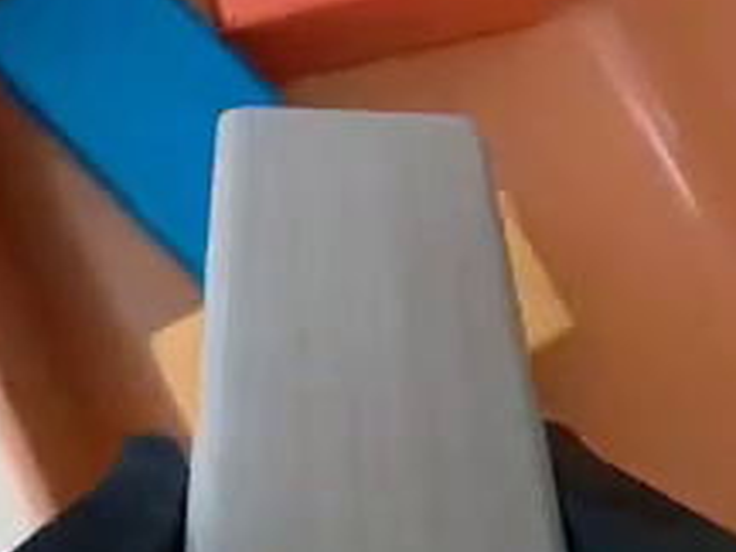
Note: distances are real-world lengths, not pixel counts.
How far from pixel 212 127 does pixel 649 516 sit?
0.108m

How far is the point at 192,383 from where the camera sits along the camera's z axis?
0.164 meters

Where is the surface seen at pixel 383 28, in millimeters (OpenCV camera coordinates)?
(2, -43, 196)

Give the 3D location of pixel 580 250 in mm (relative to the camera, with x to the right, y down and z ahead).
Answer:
(38, -5, 207)

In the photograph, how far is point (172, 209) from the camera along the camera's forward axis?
17.2 centimetres

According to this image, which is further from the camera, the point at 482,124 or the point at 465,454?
the point at 482,124

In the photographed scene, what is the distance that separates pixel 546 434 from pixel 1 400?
0.077 meters

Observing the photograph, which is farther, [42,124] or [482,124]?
[482,124]

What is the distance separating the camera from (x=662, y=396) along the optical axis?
0.204 m

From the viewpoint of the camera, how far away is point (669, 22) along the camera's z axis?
205 millimetres

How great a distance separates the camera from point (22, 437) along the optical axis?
142 millimetres

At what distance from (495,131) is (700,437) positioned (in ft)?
0.217

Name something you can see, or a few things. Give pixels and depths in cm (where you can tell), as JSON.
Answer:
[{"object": "blue block", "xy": [124, 80], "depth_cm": 17.4}, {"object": "yellow-orange block", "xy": [526, 287]}]

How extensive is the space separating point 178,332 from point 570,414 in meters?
0.075

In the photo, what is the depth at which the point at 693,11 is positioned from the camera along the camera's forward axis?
0.198 metres

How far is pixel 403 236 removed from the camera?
0.353 ft

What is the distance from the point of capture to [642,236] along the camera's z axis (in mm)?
209
